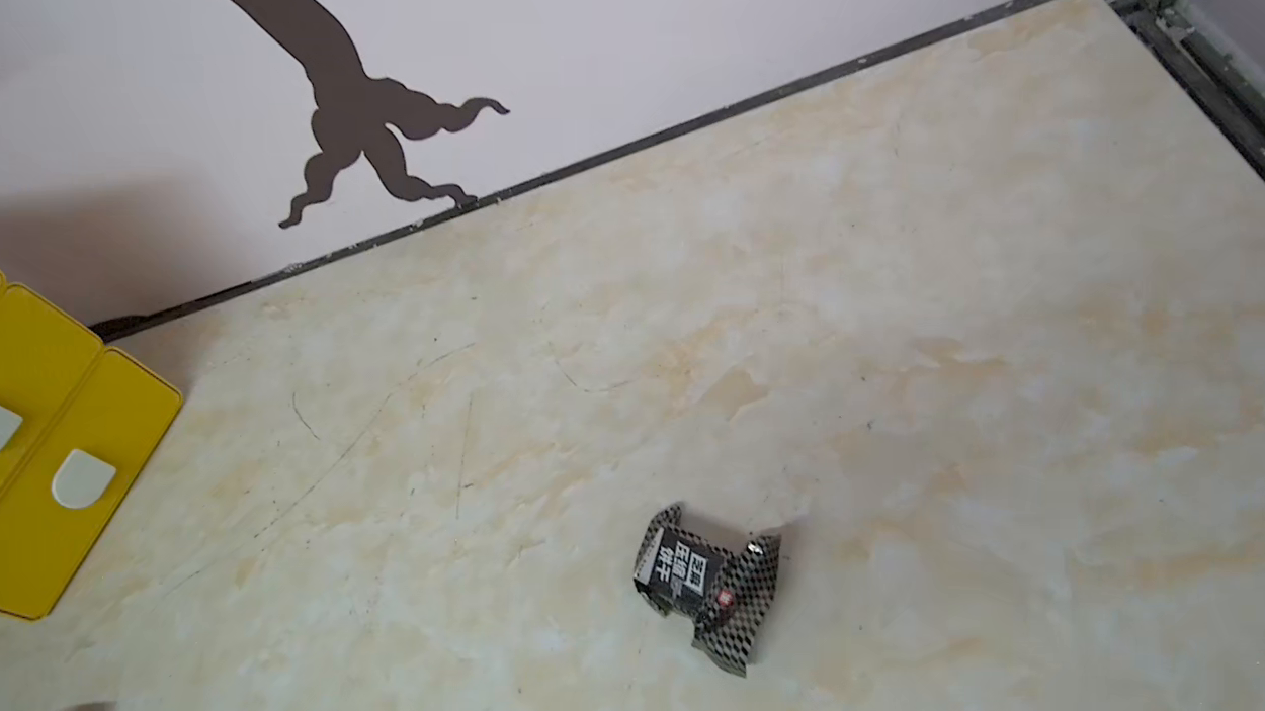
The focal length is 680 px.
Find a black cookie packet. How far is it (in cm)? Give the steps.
Pixel: (700, 582)
Edges: (635, 561), (767, 609)
Apparent size = sqrt((767 - 635)^2 + (609 - 561)^2) = 140 px
Physical size: about 6.9 cm
Distance = focal length * physical size / apparent size = 680 * 6.9 / 140 = 33.5 cm
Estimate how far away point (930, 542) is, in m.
0.32
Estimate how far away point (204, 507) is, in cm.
51.6
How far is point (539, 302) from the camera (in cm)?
50.6
